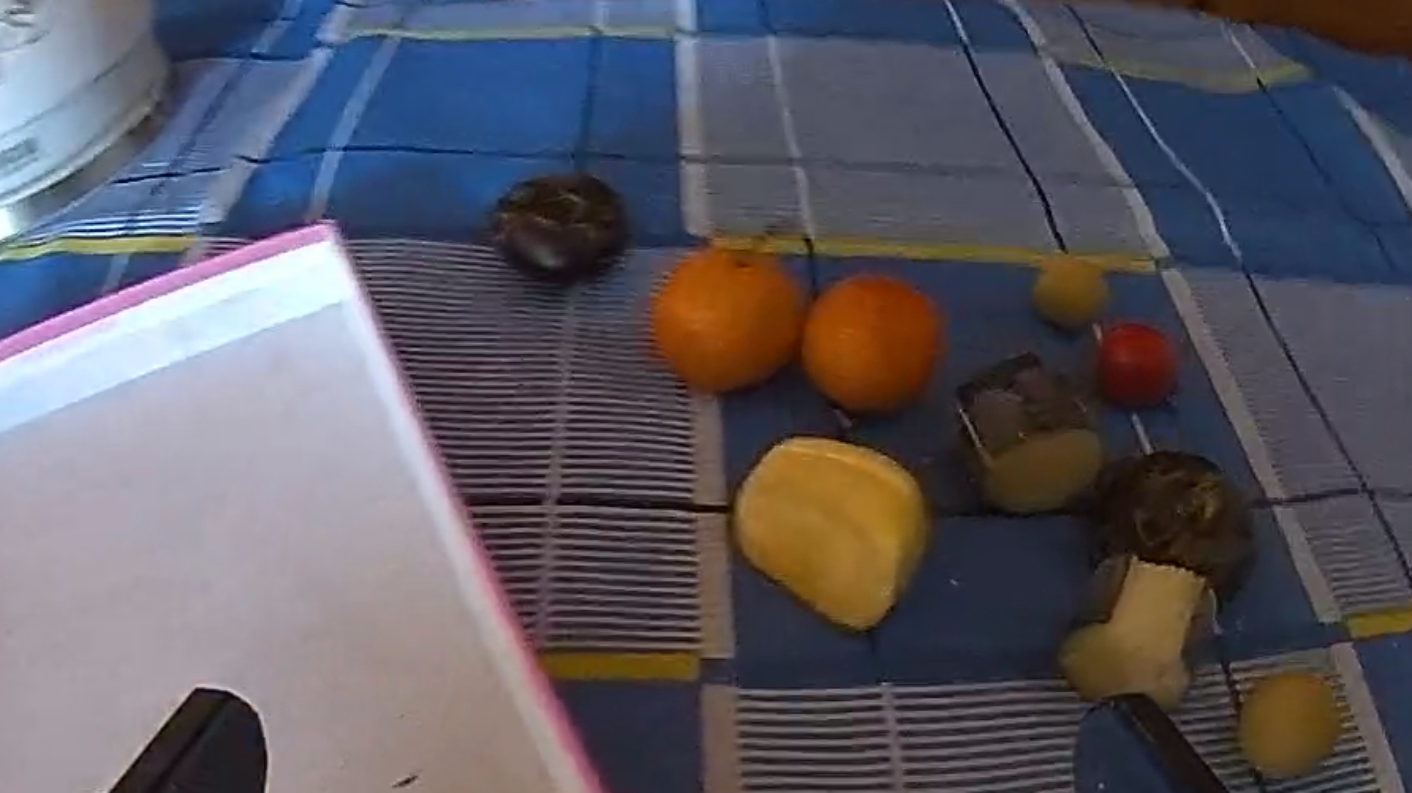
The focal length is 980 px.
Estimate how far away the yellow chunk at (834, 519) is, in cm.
23.3
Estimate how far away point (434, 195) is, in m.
0.33
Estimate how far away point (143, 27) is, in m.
0.35
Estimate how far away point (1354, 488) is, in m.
0.26
